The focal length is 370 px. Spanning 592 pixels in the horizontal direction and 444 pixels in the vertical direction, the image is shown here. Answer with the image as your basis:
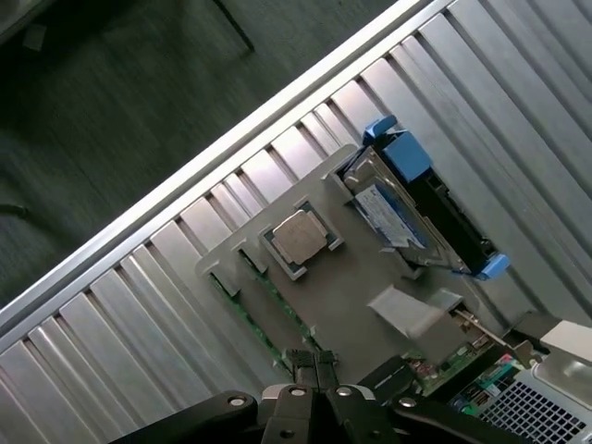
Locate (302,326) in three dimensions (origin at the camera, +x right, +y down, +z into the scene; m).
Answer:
(0.008, 0.098, 0.356)

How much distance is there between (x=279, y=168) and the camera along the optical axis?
37.9 centimetres

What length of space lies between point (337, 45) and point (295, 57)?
151 mm

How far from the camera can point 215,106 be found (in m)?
1.23

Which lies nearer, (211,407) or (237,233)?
(211,407)

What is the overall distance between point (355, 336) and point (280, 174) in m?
0.18

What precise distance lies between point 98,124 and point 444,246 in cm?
130.8

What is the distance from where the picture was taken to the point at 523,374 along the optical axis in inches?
12.62

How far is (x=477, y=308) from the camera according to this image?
0.37 metres

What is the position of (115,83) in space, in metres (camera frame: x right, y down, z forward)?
(-0.618, -0.489, 1.239)

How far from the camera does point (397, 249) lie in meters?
0.34

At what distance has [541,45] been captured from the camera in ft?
1.27

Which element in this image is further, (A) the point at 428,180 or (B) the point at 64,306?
(B) the point at 64,306

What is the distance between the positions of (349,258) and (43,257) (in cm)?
122.1

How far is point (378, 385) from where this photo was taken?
12.50 inches

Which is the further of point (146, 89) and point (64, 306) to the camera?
point (146, 89)

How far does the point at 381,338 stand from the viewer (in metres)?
0.37
